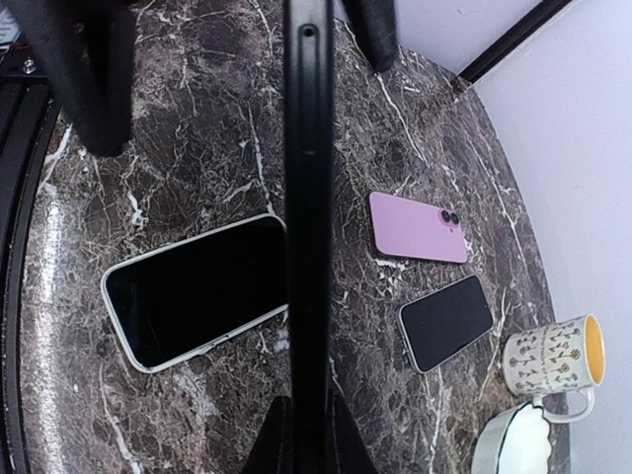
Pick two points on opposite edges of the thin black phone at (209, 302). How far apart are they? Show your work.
Real size ≈ 7.5 cm
Opposite edges: (185, 240), (224, 341)
Apparent size = √((224 - 185)² + (341 - 240)²) = 108 px
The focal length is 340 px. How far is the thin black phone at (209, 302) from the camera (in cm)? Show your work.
Depth = focal length · real size / apparent size = 340 · 7.5 / 108 = 23.6 cm
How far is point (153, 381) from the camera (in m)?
0.196
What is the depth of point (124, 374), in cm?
18.9
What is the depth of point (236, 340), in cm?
23.4
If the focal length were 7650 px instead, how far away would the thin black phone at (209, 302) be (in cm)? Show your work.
Depth = focal length · real size / apparent size = 7650 · 7.5 / 108 = 531.2 cm
